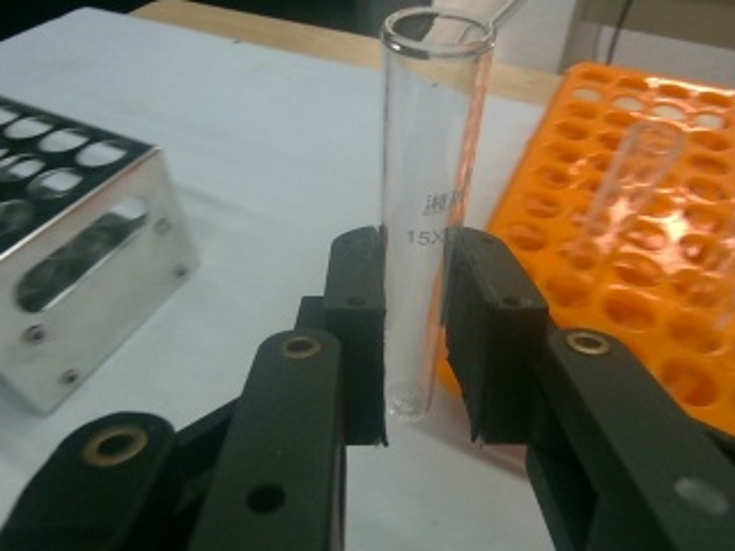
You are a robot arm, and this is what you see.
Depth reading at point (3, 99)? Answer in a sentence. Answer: I'd say 24.8 cm.
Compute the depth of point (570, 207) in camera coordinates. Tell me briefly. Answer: 22.0 cm or so.
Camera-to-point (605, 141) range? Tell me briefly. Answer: Close to 26.1 cm.
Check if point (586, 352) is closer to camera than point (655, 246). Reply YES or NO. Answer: YES.
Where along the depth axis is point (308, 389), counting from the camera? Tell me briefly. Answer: Estimated at 6.4 cm.
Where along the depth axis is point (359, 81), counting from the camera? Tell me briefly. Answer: Maybe 40.3 cm.
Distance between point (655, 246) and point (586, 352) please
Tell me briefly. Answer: roughly 15.9 cm
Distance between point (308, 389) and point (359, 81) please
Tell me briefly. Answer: ~38.0 cm
